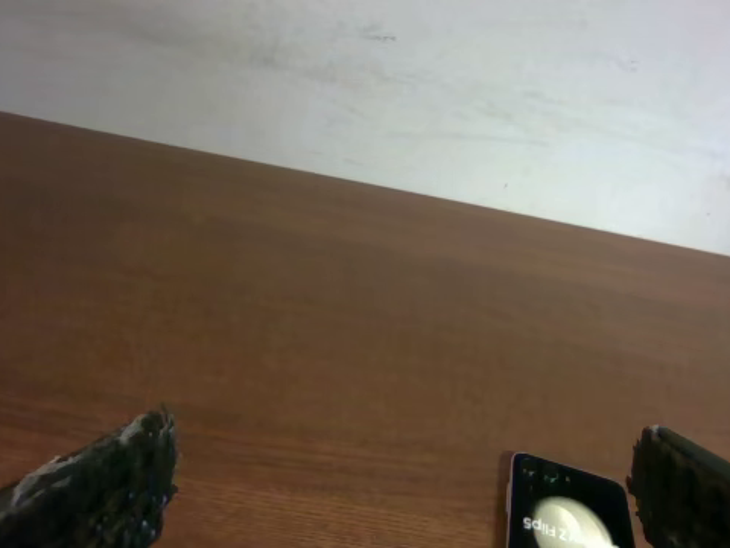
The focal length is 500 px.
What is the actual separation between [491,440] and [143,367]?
22.8 cm

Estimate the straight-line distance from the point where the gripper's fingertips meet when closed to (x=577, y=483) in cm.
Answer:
24.6

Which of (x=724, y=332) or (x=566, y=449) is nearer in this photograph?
(x=566, y=449)

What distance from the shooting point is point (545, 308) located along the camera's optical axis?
45.2cm

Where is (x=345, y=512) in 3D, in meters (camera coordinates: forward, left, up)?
(0.262, 0.010, -0.126)

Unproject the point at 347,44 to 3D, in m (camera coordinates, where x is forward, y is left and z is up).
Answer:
(0.543, 0.018, 0.250)

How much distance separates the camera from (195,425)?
29.6 centimetres

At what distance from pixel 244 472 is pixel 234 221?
0.926 ft

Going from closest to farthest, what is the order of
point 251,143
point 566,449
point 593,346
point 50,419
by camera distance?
point 50,419, point 566,449, point 593,346, point 251,143

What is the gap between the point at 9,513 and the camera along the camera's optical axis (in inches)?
2.52

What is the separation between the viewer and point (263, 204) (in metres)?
0.540

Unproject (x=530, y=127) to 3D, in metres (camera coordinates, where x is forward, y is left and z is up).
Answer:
(0.563, -0.194, 0.172)

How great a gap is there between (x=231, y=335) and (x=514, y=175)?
401mm

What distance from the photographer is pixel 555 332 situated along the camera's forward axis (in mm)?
421

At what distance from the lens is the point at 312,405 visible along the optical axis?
0.320 metres

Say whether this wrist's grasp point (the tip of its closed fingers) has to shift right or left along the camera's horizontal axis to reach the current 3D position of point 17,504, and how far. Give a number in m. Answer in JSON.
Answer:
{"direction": "left", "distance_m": 0.052}

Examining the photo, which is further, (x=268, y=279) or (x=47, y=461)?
(x=268, y=279)

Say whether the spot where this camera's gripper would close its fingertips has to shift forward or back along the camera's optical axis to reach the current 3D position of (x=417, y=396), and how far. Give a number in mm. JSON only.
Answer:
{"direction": "forward", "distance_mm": 243}

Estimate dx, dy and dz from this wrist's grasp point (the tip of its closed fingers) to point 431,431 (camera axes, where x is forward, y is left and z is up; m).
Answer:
(0.219, -0.034, -0.067)

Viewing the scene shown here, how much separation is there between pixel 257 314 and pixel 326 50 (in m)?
0.322

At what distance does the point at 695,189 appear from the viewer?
0.576m

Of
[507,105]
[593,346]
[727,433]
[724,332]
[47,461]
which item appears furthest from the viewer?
[507,105]

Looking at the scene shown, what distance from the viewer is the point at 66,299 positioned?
14.66 inches

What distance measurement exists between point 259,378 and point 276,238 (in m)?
0.185

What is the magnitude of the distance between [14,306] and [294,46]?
0.371m

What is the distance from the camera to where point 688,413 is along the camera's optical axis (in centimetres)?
35.8
